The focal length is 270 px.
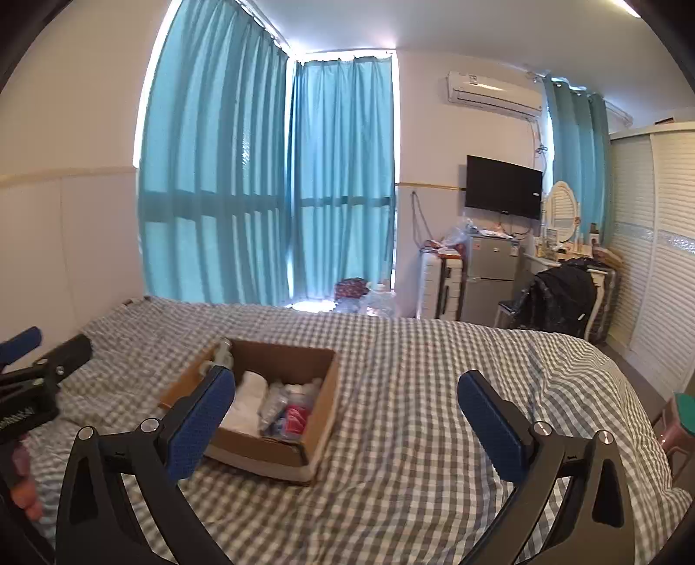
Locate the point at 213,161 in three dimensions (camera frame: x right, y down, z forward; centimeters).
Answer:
(-70.7, -68.8, 117.1)

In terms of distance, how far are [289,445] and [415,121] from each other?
2366 millimetres

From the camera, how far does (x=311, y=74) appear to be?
1.893 metres

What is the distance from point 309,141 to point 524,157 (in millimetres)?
1911

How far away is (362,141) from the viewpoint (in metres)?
2.081

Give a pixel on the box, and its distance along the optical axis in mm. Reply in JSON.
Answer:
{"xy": [278, 454], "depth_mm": 251}

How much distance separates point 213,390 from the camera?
84mm

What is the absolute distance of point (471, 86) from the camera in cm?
152.7

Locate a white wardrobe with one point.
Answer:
(660, 270)

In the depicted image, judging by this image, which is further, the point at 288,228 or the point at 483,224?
the point at 288,228

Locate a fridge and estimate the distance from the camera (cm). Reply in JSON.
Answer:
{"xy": [493, 278], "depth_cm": 173.9}

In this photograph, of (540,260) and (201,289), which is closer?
(201,289)

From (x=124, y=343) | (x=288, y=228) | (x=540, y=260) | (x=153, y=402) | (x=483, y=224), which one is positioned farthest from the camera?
(x=288, y=228)

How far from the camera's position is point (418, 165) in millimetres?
1982

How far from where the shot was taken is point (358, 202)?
7.435 ft

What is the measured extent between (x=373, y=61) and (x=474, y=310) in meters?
2.353

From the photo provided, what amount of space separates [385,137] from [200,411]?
240.8 cm

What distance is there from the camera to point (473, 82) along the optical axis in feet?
4.951

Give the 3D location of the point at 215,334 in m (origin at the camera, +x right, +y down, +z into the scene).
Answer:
(-0.330, 0.107, 0.608)

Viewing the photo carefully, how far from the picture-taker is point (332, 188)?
2.243m
